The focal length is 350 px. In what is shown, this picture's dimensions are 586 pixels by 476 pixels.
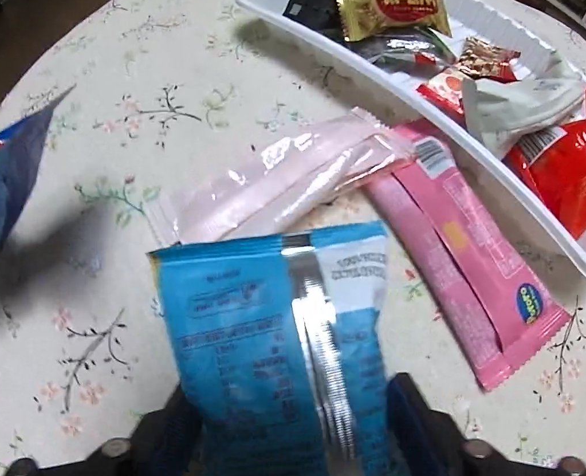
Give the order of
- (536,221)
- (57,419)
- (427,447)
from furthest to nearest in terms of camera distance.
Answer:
(536,221) → (57,419) → (427,447)

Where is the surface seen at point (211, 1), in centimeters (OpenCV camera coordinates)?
(-7.1, -21.2, 25.2)

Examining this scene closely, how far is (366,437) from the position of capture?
0.087m

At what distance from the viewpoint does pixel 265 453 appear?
84 millimetres

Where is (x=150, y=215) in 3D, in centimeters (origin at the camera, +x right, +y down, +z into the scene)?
(-6.5, -1.2, 15.1)

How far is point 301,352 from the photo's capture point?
3.61 inches

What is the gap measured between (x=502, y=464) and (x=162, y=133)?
0.200 m

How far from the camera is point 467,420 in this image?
111 mm

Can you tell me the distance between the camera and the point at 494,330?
0.382 ft

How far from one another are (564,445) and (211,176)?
20.9 centimetres

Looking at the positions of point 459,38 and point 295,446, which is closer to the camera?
point 295,446

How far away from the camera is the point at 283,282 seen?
0.097m

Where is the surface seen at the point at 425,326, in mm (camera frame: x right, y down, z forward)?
(53, 34, 128)

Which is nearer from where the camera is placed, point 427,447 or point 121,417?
point 427,447

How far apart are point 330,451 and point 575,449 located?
0.128 m

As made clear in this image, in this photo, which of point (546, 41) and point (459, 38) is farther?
point (546, 41)

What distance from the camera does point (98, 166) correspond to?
0.166 meters

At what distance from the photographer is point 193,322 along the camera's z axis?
0.306 ft

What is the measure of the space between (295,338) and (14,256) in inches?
6.20

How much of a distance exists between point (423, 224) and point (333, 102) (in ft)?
0.306

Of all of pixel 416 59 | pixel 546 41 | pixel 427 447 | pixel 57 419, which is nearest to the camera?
pixel 427 447

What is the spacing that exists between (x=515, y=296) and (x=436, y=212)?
46mm

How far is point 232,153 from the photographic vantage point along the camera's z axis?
0.167 meters
